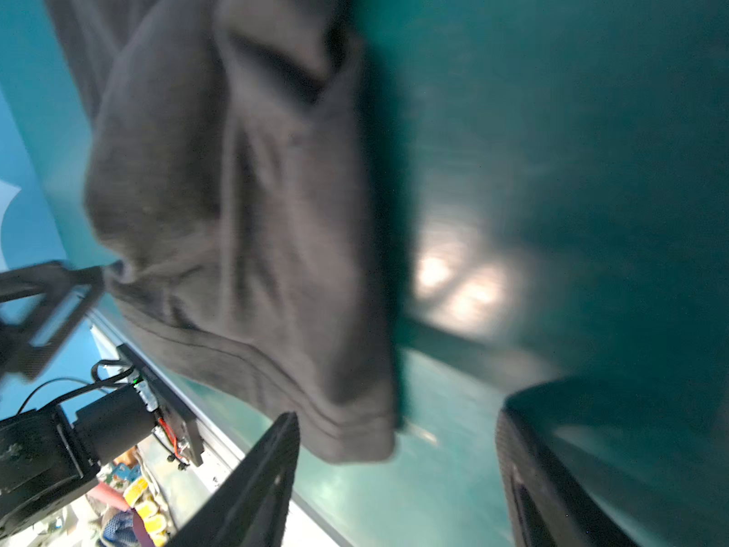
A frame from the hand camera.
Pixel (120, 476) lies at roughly 67.1 centimeters from the camera.
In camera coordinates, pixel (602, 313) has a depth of 6.7 centimeters.
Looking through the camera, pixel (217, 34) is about 8.1 centimeters away.
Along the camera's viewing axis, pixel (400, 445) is 13.0 centimeters out.
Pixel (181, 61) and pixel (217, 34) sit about 1.4 centimeters from each other.
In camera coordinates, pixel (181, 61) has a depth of 8.7 centimeters.
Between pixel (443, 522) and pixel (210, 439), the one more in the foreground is pixel (443, 522).
